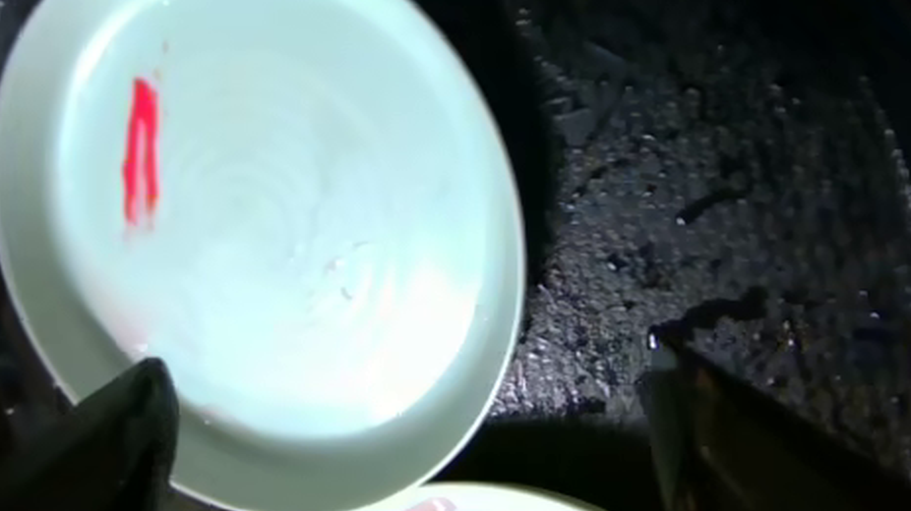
The straight-line distance between the gripper tips and the round tray at (756, 211) is 11.2 centimetres.
